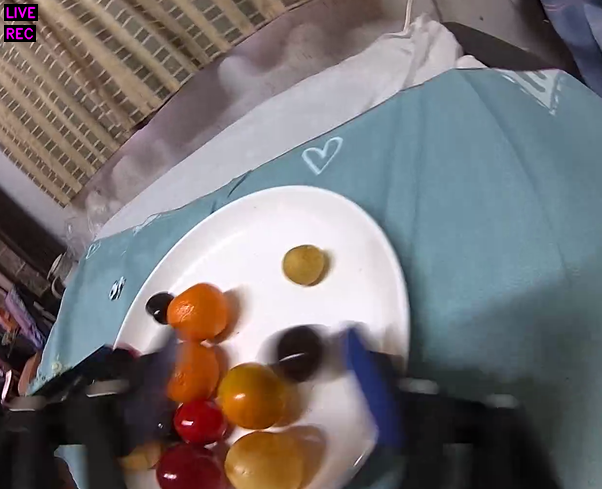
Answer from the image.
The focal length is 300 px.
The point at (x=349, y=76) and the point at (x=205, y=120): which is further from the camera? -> the point at (x=205, y=120)
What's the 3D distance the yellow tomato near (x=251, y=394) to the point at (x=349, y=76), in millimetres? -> 377 mm
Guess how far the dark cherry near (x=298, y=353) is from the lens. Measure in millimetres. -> 136 mm
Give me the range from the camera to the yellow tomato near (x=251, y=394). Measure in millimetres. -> 131 mm
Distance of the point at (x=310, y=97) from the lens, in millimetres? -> 376 mm
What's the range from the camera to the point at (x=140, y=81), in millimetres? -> 640 mm
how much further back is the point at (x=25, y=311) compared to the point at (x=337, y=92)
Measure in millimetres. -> 912 mm
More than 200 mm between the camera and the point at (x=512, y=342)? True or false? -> false
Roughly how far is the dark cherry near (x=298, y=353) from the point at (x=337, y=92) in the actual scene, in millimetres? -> 317 mm
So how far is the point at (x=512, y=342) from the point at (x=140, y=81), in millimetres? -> 893 mm
